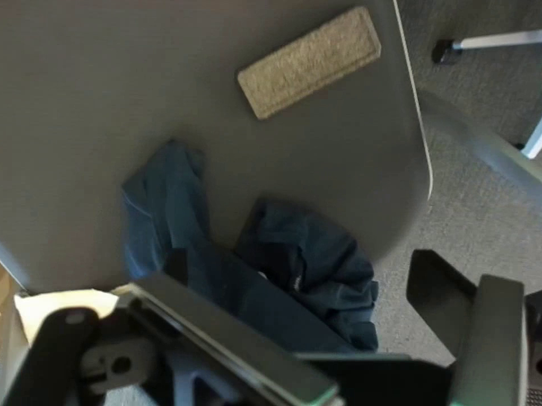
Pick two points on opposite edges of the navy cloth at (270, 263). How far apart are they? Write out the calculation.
True size ≈ 29.2 cm
Opposite edges: (123, 195), (371, 310)
Apparent size = √((371 − 123)² + (310 − 195)²) = 273 px
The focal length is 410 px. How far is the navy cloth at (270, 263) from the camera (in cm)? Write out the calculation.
Distance from the camera = focal length × true size ÷ apparent size = 410 × 29.2 ÷ 273 = 43.9 cm
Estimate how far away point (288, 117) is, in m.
0.390
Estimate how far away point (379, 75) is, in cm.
36.8
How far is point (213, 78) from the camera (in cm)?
38.3
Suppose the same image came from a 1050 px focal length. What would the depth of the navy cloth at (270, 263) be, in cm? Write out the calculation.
Distance from the camera = focal length × true size ÷ apparent size = 1050 × 29.2 ÷ 273 = 112.3 cm
